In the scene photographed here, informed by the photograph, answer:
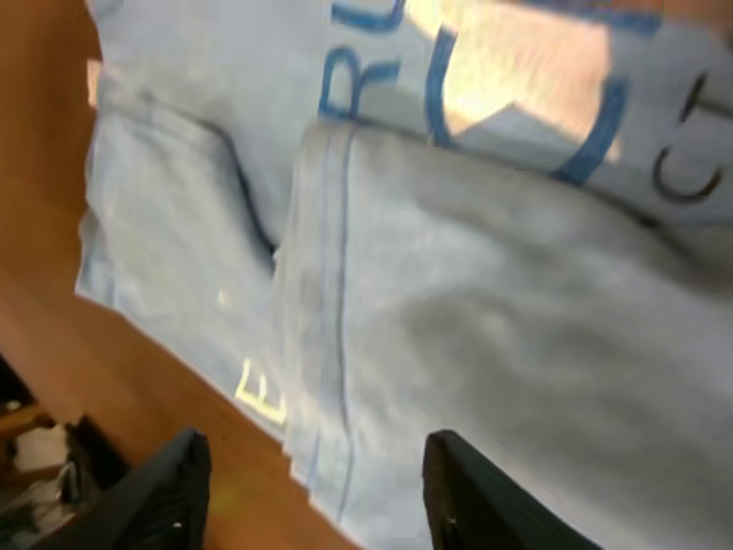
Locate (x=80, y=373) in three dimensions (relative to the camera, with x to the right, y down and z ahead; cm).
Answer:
(-25.2, 8.7, 41.1)

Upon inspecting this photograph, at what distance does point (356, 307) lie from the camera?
0.177 m

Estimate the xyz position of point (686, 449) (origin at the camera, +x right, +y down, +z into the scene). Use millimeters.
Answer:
(79, 44, 132)

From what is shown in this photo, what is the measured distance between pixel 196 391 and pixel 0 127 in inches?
11.75

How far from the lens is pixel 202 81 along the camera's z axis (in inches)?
8.59

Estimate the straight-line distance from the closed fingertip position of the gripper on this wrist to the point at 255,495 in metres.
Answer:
0.224

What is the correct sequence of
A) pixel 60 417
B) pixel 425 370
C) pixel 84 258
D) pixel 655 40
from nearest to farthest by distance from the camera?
pixel 655 40 < pixel 425 370 < pixel 84 258 < pixel 60 417

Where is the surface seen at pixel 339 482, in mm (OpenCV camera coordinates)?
(-11, 84, 202)

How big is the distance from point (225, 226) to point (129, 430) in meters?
0.260

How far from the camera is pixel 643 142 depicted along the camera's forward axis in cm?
13.2

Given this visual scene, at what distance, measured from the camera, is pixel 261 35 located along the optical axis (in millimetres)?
193

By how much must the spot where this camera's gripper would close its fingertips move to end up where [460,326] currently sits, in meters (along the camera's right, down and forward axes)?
(0.038, -0.019, 0.060)

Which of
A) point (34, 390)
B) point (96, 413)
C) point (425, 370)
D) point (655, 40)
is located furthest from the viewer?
point (34, 390)

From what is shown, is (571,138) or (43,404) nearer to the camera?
(571,138)

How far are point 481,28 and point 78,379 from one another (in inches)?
16.96

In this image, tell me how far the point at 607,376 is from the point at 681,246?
0.124 ft

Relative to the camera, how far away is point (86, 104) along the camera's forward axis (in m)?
0.295

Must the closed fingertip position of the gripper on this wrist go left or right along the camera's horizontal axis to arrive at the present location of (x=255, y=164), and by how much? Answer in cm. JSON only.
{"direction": "left", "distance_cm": 3.8}

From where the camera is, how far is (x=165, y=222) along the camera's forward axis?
0.226 m

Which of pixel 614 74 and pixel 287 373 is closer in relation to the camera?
pixel 614 74

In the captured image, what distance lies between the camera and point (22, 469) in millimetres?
1668

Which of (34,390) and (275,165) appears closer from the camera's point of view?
(275,165)

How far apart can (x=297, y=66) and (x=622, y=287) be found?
13.5cm

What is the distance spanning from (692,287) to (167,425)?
31.9cm

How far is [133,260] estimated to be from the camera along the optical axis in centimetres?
25.8

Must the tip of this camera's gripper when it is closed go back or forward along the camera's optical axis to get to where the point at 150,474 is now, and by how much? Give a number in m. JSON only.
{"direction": "back", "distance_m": 0.026}

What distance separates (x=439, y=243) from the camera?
15.2 cm
